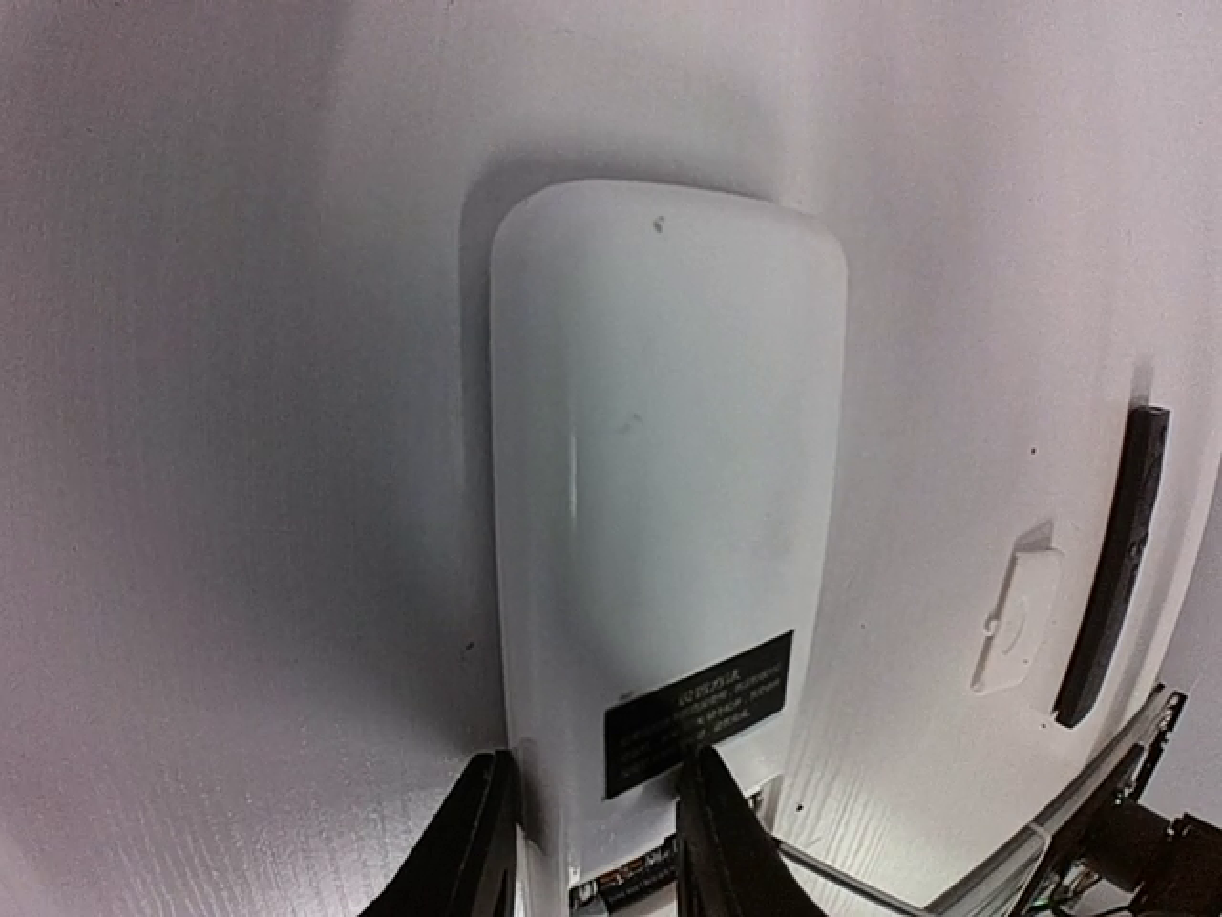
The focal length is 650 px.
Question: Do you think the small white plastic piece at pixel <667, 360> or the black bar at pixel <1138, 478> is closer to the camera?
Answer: the small white plastic piece

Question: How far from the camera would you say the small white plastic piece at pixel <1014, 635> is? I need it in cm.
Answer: approx. 17.5cm

